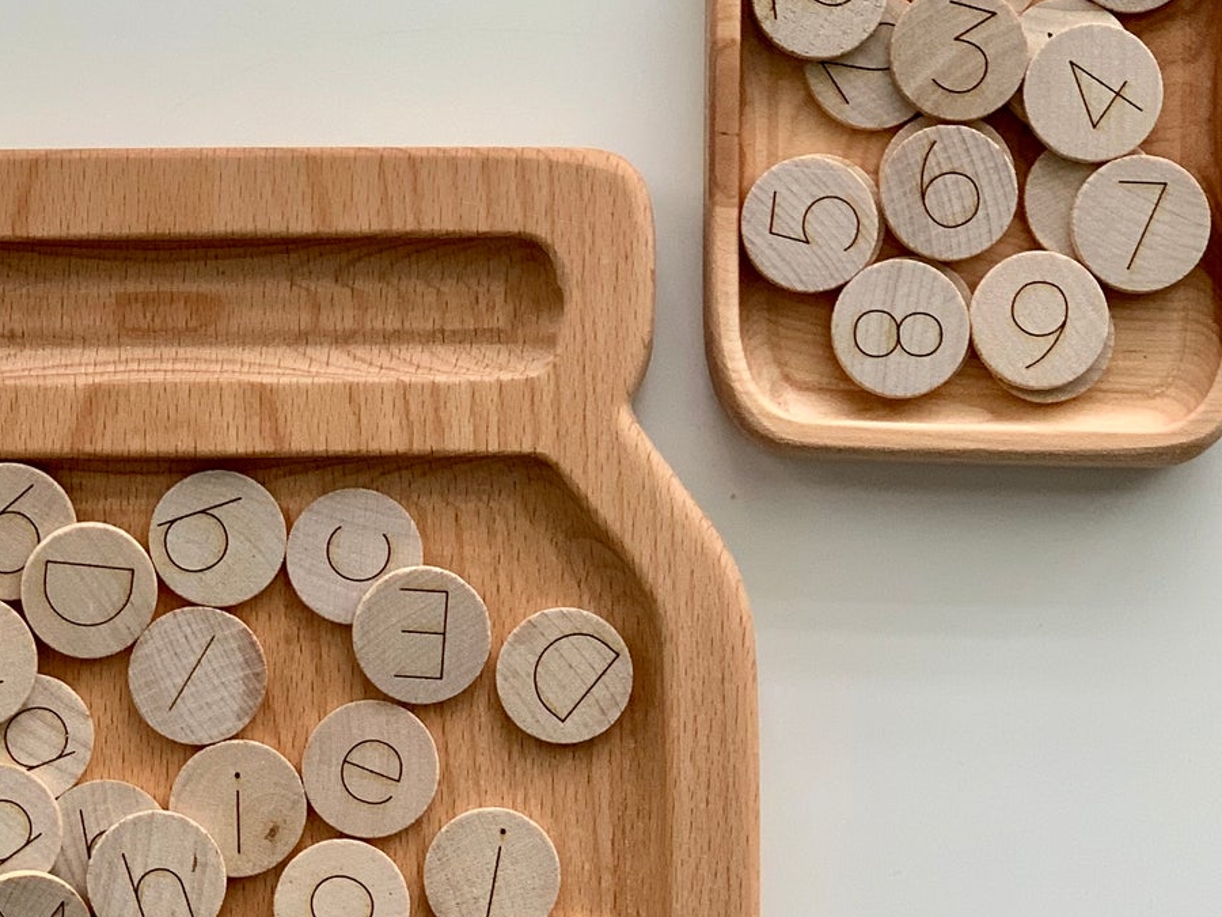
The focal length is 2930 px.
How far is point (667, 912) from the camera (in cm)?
61.5
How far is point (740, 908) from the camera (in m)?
0.612
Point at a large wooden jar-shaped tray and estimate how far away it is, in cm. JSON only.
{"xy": [126, 405], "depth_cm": 61.8}
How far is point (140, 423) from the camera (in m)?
0.618
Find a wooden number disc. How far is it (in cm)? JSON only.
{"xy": [948, 190], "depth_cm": 62.1}
